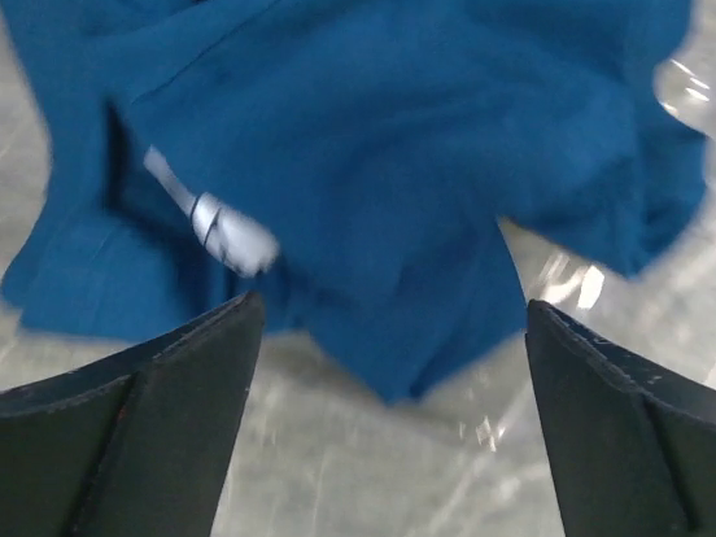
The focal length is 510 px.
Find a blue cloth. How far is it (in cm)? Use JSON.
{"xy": [381, 95], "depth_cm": 19.2}
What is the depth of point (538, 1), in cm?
18.5
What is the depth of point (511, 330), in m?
0.263
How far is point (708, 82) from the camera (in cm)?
27.5
